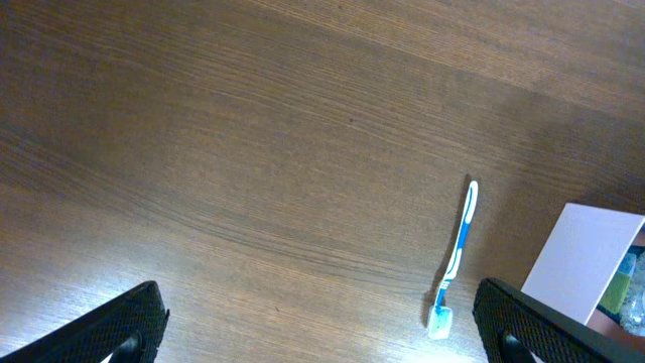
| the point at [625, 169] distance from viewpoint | 0.385 metres |
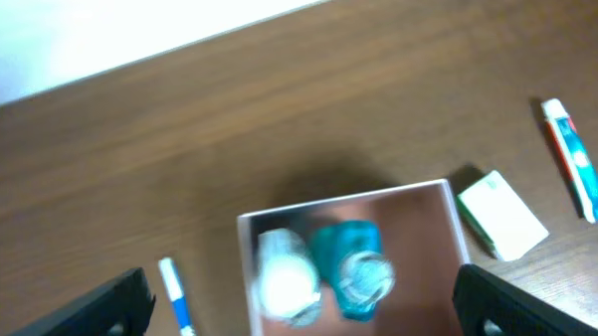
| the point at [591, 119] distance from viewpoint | 0.389 metres |
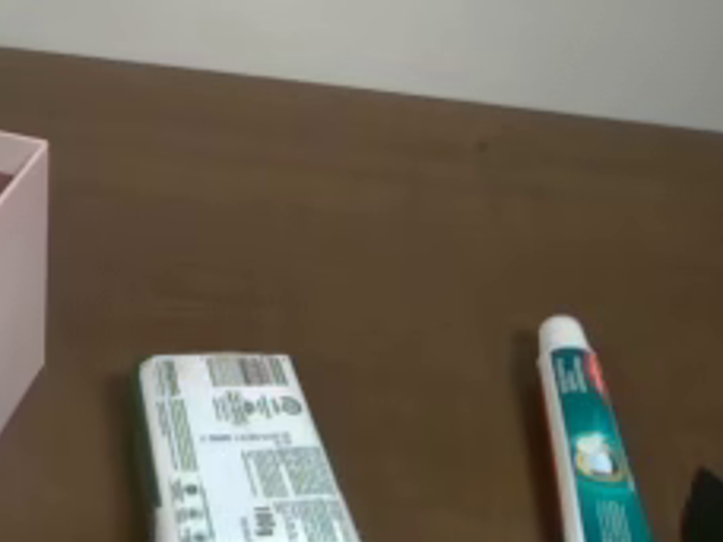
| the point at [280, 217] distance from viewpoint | 0.488 metres |
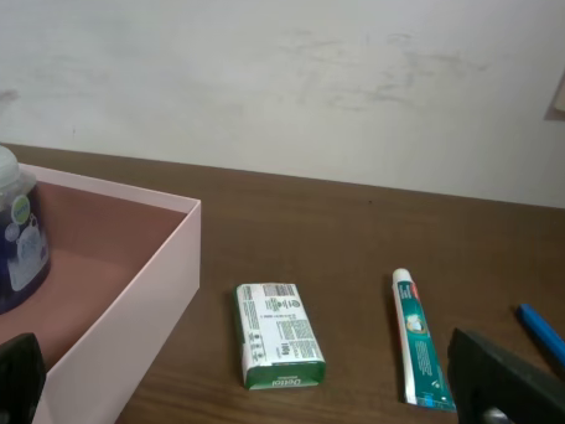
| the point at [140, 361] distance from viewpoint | 0.268 metres |
